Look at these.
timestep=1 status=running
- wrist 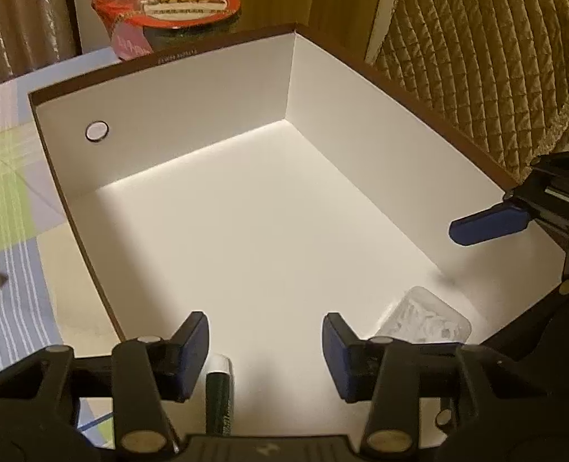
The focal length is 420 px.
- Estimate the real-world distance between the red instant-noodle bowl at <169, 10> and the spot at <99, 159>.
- 7.9 inches.
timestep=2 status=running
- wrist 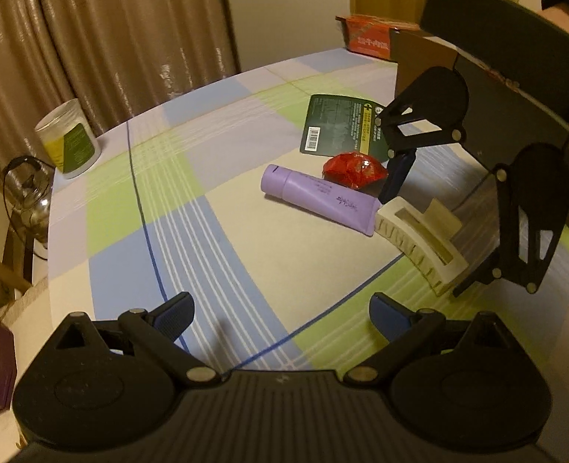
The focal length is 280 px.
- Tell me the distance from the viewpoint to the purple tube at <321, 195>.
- 9.7 inches.
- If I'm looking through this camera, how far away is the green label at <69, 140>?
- 11.7 inches.
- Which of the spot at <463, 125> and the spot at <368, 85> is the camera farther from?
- The spot at <368, 85>.
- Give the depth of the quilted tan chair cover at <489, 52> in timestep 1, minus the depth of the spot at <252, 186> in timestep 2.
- 13.1 inches.
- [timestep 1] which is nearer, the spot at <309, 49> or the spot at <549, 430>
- The spot at <549, 430>.
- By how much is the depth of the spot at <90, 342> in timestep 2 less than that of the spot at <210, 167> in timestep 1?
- 12.9 inches.
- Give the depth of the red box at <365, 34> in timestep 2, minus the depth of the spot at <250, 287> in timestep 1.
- 6.2 inches.
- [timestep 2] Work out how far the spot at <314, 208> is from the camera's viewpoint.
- 9.8 inches.
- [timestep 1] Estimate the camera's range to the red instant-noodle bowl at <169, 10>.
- 16.1 inches.
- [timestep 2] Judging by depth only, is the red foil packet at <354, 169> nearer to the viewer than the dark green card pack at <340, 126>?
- Yes.
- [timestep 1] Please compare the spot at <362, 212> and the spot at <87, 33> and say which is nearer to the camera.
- The spot at <362, 212>.
